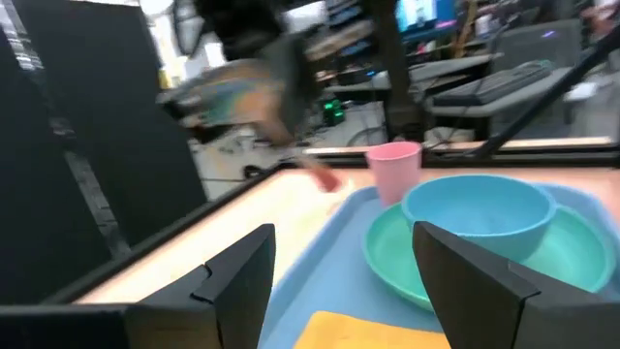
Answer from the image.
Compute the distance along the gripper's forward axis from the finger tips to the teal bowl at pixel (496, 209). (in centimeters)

Approximately 25.5 cm.

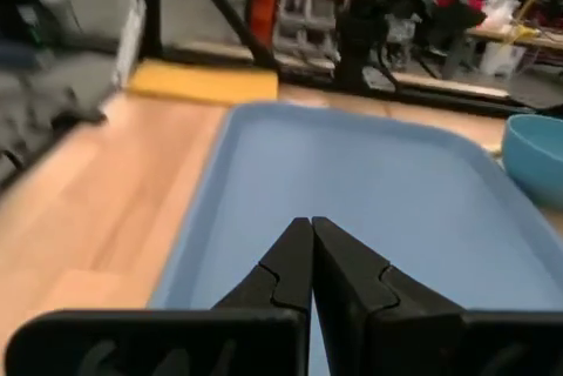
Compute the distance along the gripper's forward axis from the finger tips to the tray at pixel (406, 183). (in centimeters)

Approximately 32.0 cm.

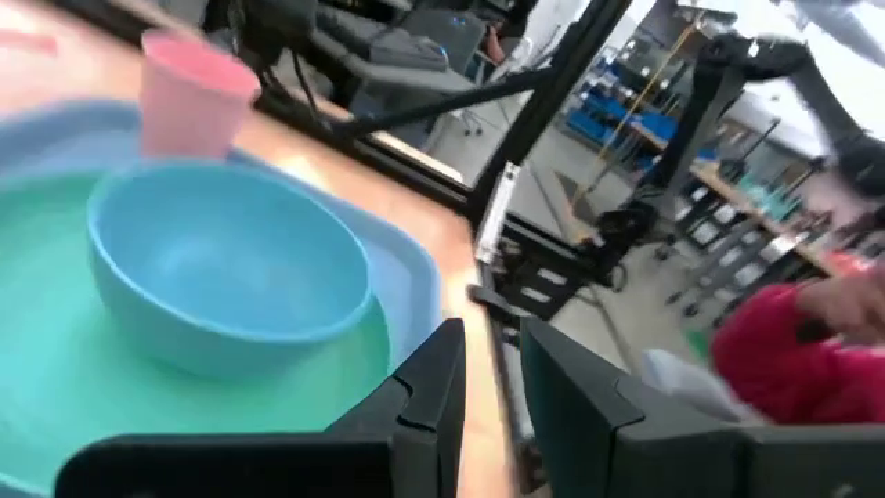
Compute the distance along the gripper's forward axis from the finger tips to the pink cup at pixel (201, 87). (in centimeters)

Approximately 25.5 cm.

